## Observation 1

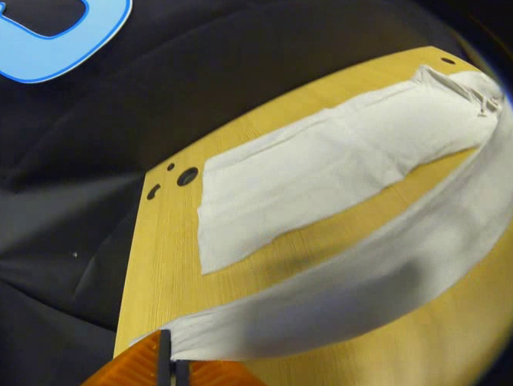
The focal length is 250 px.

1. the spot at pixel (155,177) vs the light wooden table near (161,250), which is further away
The spot at pixel (155,177).
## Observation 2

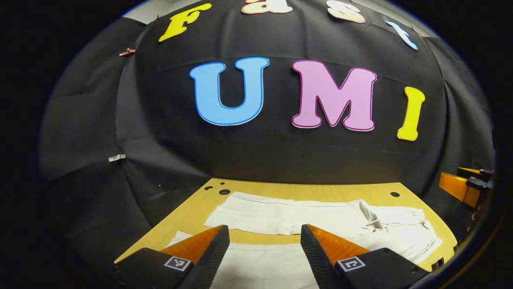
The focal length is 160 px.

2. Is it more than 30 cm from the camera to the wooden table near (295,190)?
Yes.
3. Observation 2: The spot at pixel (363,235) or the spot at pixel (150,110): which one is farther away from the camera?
The spot at pixel (150,110).
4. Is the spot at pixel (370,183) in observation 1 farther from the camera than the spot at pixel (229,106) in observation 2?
No.
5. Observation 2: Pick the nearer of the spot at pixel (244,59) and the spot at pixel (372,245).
The spot at pixel (372,245).
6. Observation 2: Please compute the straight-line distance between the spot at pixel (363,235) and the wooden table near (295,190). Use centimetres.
38.0 cm.
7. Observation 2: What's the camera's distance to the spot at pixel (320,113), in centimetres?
51.5 cm.
